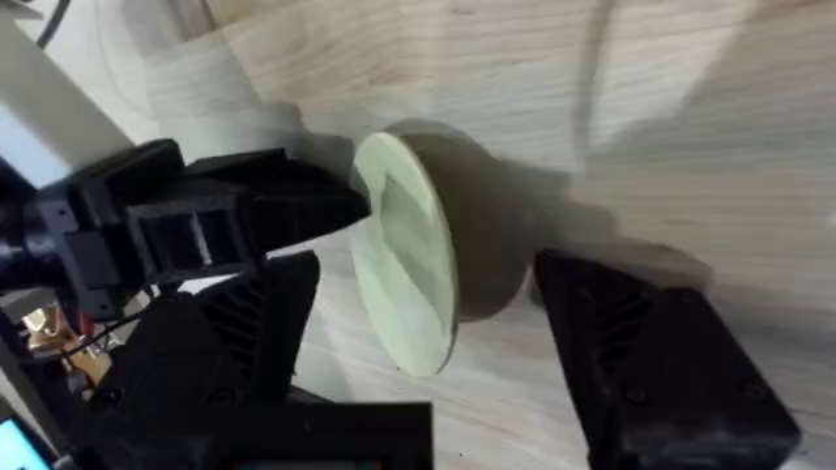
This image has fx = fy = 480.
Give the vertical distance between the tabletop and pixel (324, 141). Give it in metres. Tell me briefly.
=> Its height is 0.000 m.
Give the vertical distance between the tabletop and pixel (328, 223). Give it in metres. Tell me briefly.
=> It's 0.037 m up.
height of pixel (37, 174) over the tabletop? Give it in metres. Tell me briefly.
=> It's 0.114 m up.
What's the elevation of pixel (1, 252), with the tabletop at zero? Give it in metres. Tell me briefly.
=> Its height is 0.137 m.
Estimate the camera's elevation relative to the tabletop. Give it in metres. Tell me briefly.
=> It's 0.170 m up.
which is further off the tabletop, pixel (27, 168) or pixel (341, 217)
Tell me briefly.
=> Pixel (27, 168) is higher.
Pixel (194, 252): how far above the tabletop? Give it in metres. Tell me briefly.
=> It's 0.089 m up.
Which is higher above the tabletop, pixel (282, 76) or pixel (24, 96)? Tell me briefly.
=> It's pixel (24, 96).
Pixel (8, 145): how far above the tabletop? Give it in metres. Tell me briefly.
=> It's 0.118 m up.
